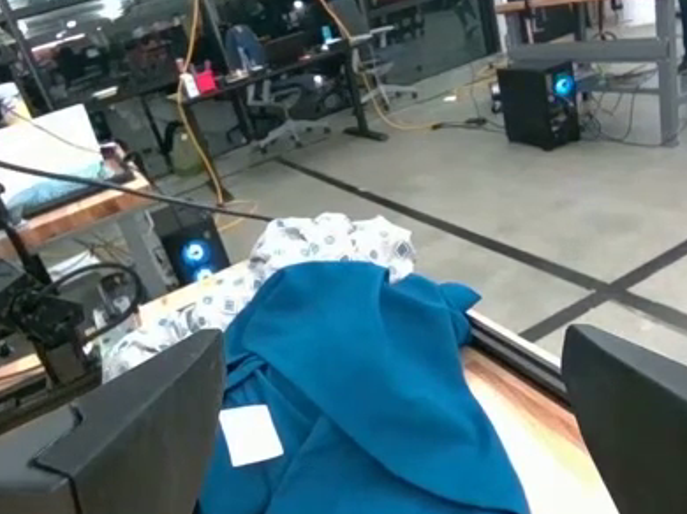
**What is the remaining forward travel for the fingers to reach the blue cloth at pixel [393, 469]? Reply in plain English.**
The approach-axis offset between the TCP and the blue cloth at pixel [393, 469] is 254 millimeters.

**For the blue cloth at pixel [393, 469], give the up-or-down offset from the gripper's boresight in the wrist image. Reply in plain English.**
The up/down offset of the blue cloth at pixel [393, 469] from the tool axis, in the end effector's frame, is 238 millimeters down.

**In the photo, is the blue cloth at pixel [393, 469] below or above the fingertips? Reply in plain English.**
In the photo, the blue cloth at pixel [393, 469] is below the fingertips.

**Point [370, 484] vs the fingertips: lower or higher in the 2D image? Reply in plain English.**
In the 2D image, point [370, 484] appears lower than the fingertips.

